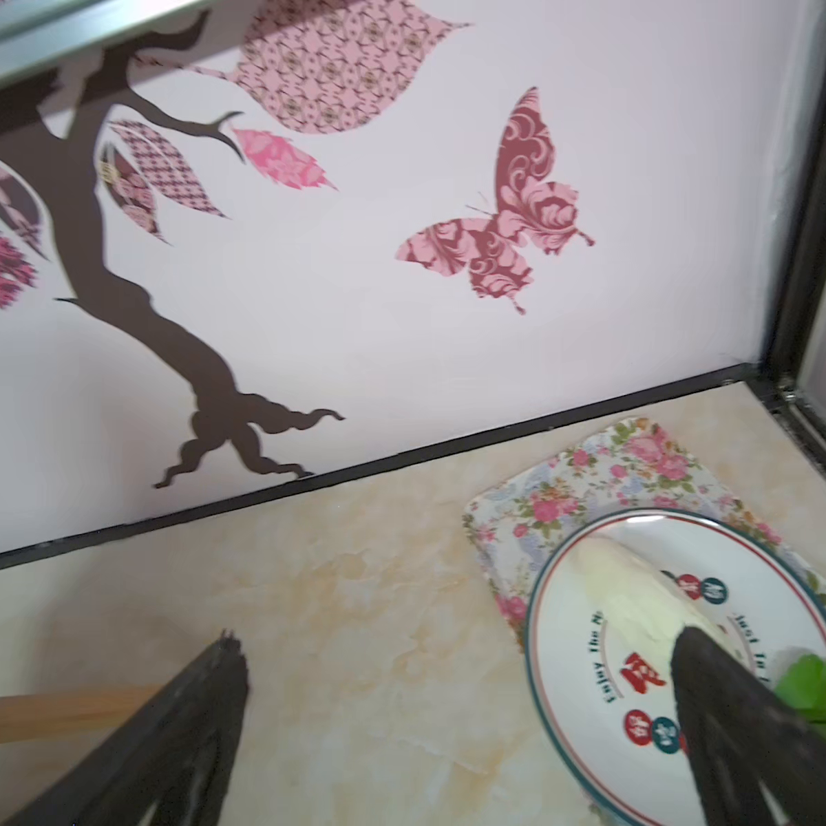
### How far am I from the floral tray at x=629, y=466, measured at the fingertips? Report lengths in inches. Return JSON.
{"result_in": 15.5}

### please estimate depth for the plate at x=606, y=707
Report lengths in inches. Return JSON.
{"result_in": 12.4}

### Fingertips: closer than 5.1 inches to the white vegetable? Return JSON.
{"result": false}

### Tell me the horizontal and vertical moves to align the end effector with the plate. Report lengths in inches. Return JSON. Positive means right and up.
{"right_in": 3.9, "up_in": -9.1}

